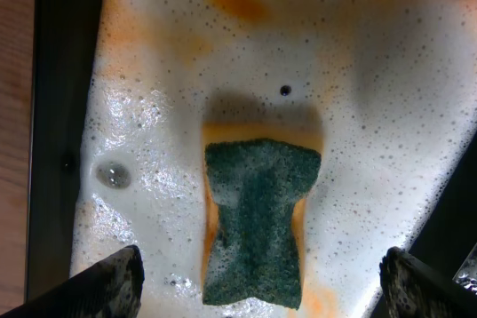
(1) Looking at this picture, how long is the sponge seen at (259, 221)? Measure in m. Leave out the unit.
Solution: 0.085
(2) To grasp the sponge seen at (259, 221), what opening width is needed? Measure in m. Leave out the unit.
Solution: 0.050
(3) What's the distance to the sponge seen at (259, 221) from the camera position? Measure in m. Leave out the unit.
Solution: 0.133
